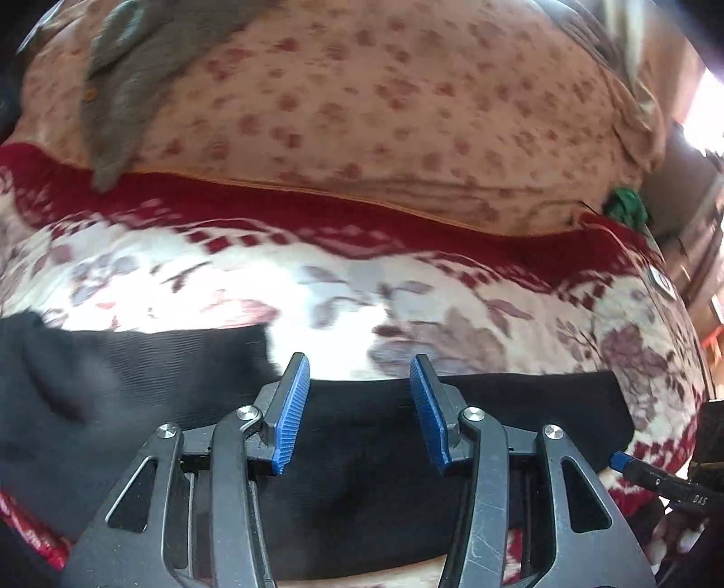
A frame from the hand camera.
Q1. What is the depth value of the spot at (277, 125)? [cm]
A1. About 31 cm

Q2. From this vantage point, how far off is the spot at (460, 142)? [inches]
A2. About 14 in

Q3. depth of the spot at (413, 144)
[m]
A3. About 0.35 m

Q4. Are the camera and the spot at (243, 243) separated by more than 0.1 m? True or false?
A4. True

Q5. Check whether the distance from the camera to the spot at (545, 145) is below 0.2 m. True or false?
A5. False

